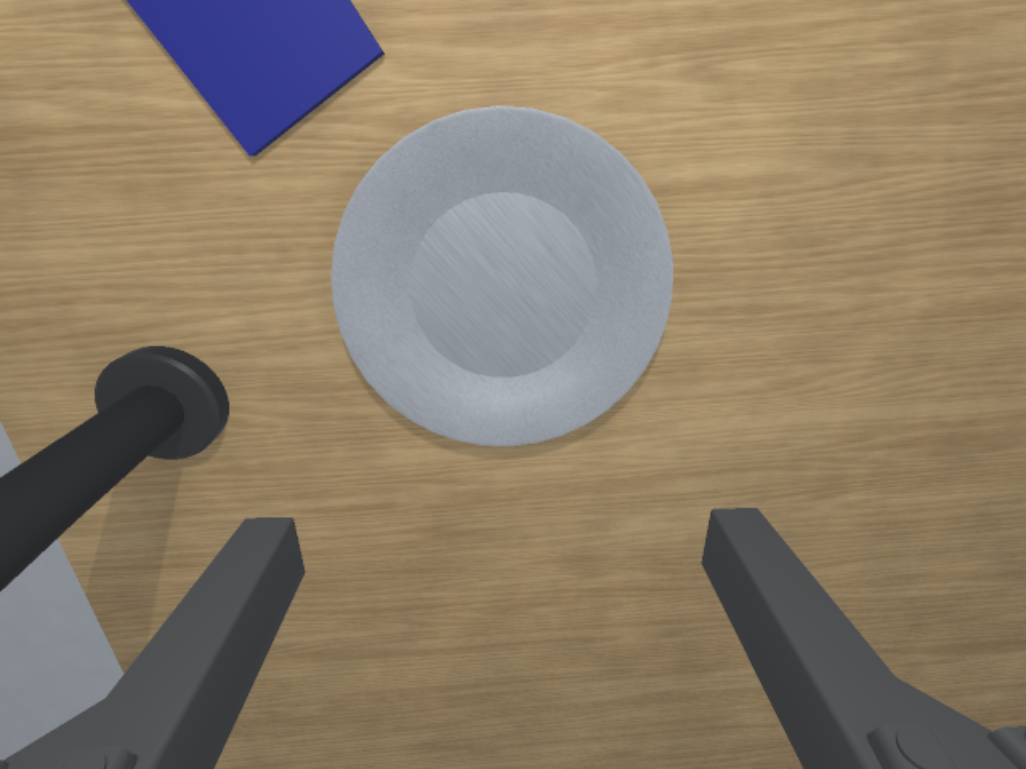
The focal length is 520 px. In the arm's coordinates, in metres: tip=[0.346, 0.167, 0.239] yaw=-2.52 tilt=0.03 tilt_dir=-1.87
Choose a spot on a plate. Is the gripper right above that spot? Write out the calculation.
Plate: at (502, 276)
Going straight down, the gripper lands at: (489, 265)
Offset right in the image ≈ 0.009 m
Offset up in the image ≈ -0.008 m
Image right, in the arm's axes = (cos(yaw), sin(yaw)) = (cos(-2.52), sin(-2.52)) = (-0.813, -0.582)
Image up, in the arm's axes = (-sin(yaw), cos(yaw)) = (0.582, -0.813)
Move = offset right * image right + offset up * image up = 0.009 * (-0.813, -0.582) + (-0.008) * (0.582, -0.813) = (-0.012, 0.001) m
Goal = tip + move = (0.346, 0.167) + (-0.012, 0.001) = (0.334, 0.168) m
Distance to move = sqrt((-0.012)^2 + 0.001^2) = 0.012 m
Lined up (within 0.02 m)? 0.012 < 0.02, so yes
